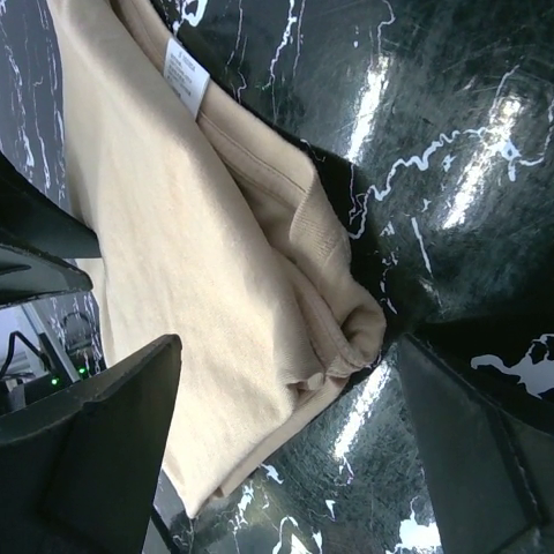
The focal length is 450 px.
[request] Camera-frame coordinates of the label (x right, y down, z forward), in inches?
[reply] (-1.9, -3.5, 7.7)
